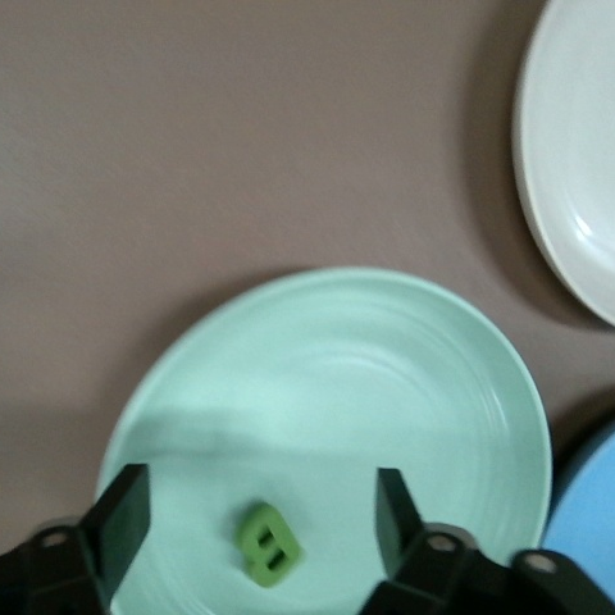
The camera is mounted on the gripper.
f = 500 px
Along where the gripper points, the separation between its tips and the leaf-green letter located at x=269, y=545 is 4.4 centimetres.
In the eye-in-hand camera, the up/down gap between the gripper's aim and the leaf-green letter located at x=269, y=545 is 4.1 centimetres down.
